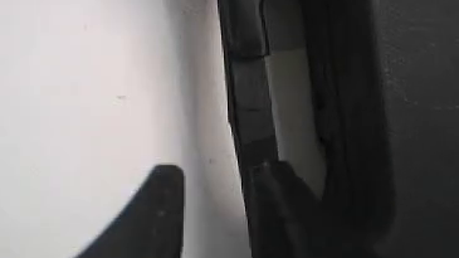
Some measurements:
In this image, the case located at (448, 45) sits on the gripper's right.
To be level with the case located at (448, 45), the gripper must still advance 11.5 cm.
